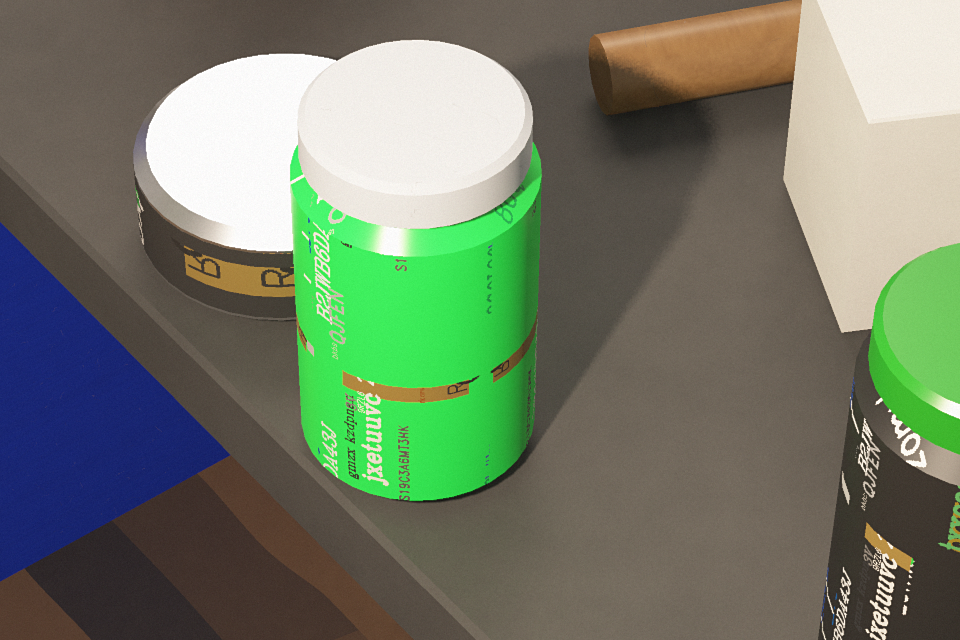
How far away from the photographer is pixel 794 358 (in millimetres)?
852

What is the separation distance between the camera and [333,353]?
2.548 ft

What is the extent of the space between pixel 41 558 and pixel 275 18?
806 millimetres

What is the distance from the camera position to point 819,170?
86.1 centimetres

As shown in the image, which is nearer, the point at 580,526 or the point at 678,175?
the point at 580,526

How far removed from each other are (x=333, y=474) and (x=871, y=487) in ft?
0.57

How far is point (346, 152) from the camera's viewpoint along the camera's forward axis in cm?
73.9

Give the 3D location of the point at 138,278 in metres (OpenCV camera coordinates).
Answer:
(-0.099, -0.012, 0.873)

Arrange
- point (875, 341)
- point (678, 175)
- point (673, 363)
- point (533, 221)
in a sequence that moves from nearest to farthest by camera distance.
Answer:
point (875, 341) → point (533, 221) → point (673, 363) → point (678, 175)

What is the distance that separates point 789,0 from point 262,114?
0.634 feet

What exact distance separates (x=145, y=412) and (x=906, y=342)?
1.06 m

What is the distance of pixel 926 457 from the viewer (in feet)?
2.22

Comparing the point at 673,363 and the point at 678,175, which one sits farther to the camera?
the point at 678,175

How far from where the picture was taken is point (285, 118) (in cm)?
87.1

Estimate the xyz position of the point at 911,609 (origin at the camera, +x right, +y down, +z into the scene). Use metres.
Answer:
(0.101, 0.068, 0.707)

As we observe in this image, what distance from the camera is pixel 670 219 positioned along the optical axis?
0.89 metres

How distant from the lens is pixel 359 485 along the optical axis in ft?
2.64

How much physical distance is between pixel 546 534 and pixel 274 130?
0.15 meters

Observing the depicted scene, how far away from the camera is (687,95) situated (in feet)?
3.02

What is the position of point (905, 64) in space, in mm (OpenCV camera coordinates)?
(116, -70, 820)

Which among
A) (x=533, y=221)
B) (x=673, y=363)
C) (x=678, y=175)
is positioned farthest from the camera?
(x=678, y=175)

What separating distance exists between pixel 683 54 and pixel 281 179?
0.454 ft

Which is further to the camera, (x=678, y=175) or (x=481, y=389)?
(x=678, y=175)
